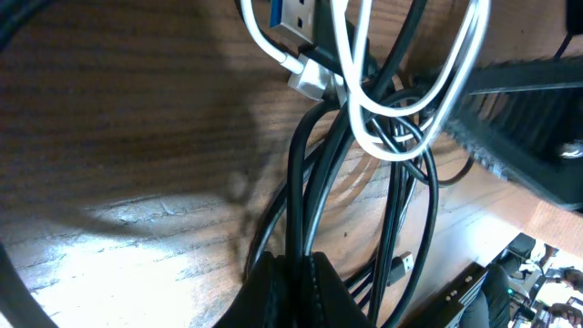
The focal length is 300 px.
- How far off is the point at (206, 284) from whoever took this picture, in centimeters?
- 12.3 centimeters
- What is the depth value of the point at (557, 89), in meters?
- 0.133 meters
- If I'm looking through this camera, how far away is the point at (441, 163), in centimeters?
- 23.0 centimeters
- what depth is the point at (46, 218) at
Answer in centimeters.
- 7.9 centimeters
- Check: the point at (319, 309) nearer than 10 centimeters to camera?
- yes
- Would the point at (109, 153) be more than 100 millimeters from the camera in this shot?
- no
